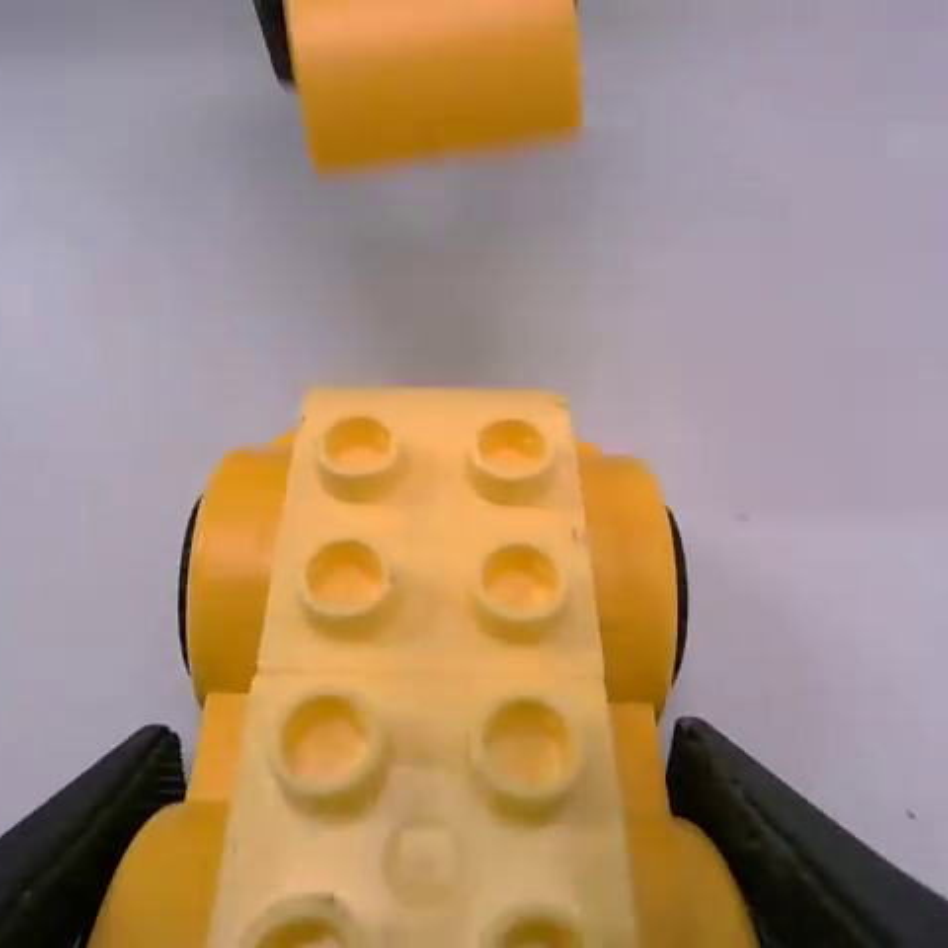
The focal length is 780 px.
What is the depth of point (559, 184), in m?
0.20
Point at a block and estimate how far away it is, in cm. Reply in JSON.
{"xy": [415, 810], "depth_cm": 6.5}
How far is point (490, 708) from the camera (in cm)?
6.9
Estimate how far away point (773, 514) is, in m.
0.13
